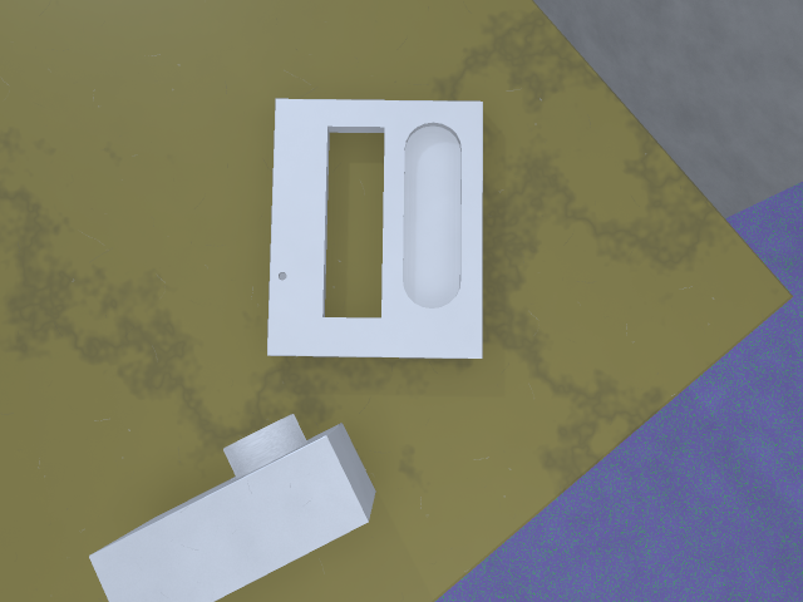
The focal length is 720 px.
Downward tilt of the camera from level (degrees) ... 84
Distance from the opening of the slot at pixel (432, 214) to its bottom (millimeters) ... 7
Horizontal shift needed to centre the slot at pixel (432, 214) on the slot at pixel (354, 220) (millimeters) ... 52
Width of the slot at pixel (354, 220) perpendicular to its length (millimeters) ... 38
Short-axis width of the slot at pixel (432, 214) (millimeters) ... 38
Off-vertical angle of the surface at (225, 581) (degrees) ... 90
